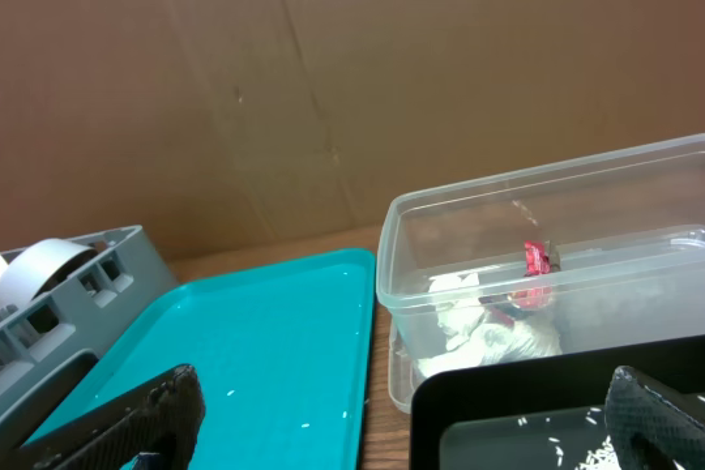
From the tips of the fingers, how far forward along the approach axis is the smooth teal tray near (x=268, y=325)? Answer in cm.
30.7 cm
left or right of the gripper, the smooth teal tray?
Left
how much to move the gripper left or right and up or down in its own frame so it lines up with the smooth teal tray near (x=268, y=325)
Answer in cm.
14.9 cm to the left and 21.3 cm down
